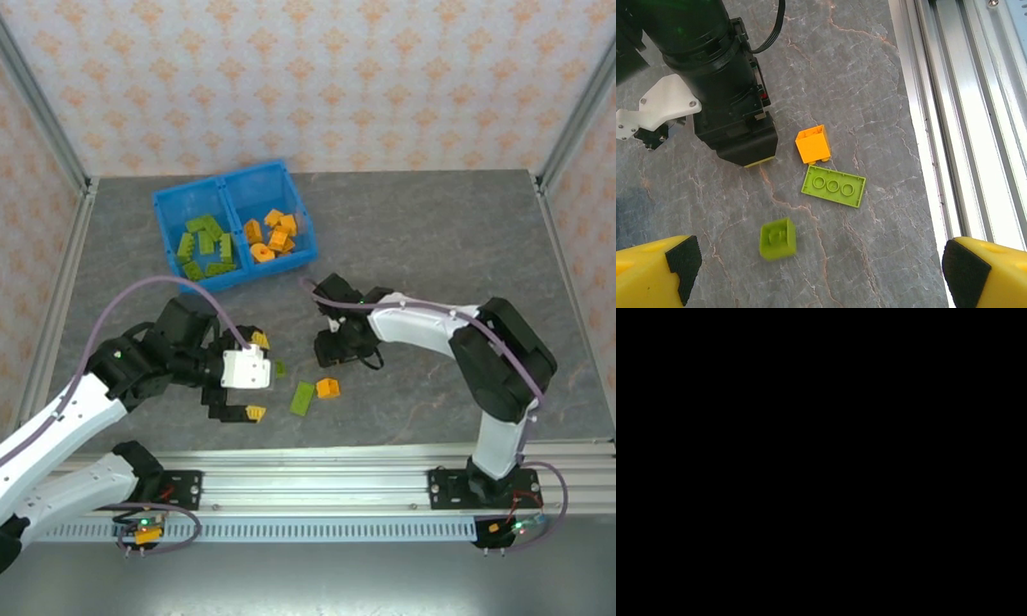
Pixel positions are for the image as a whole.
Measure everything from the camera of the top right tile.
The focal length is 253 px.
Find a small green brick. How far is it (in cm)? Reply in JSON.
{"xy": [777, 238], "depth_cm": 25.4}
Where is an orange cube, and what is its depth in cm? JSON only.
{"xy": [813, 144], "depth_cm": 27.4}
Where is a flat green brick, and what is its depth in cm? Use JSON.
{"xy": [833, 186], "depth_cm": 27.0}
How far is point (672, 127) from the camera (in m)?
0.236
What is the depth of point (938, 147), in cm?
26.6
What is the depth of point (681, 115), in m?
0.218
